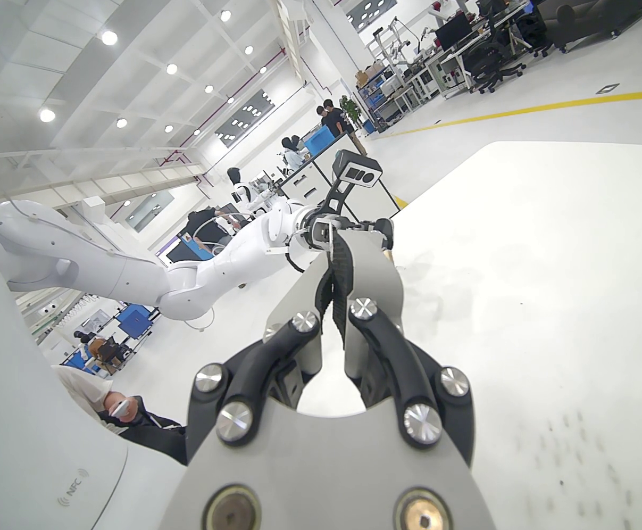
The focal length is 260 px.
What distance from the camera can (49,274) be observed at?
1.342ft

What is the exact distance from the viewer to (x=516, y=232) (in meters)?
0.334

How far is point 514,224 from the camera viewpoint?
1.135 ft

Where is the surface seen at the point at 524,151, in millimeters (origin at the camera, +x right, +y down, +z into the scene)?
(392, -217, 455)

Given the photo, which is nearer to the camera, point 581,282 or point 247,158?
point 581,282

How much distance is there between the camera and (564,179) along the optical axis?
33.6cm

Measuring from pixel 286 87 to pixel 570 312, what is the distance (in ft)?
22.215

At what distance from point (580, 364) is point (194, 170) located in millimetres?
6660

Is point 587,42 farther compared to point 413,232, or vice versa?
point 587,42

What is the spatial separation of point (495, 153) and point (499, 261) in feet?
1.138

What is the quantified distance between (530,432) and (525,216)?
0.284 metres

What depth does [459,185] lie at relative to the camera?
530mm

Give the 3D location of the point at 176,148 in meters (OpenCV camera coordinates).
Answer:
(-3.204, -2.604, 5.386)

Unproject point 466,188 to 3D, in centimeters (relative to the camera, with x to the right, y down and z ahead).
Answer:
(30.0, -15.7, 50.4)

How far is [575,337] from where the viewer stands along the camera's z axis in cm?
20.3

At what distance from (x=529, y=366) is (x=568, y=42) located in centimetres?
430.6

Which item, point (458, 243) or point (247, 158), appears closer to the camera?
point (458, 243)

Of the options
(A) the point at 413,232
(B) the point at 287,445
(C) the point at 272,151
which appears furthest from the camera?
(C) the point at 272,151

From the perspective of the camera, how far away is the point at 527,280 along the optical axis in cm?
27.3

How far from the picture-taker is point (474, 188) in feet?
1.584

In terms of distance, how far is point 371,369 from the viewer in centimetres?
8.5

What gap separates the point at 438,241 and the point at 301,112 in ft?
20.152

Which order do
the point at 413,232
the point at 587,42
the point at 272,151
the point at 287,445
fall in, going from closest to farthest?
the point at 287,445 < the point at 413,232 < the point at 587,42 < the point at 272,151
